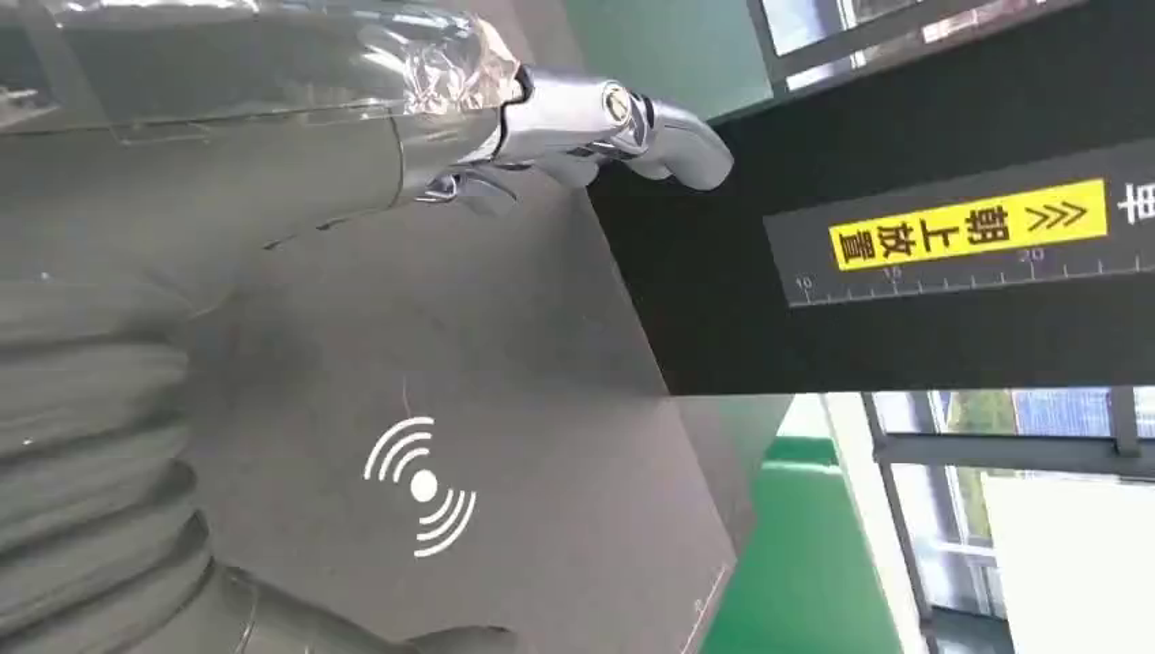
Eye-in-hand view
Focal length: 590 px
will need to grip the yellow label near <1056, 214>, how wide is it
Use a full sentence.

Edge to edge, the yellow label near <1056, 214> spans 0.7 inches.

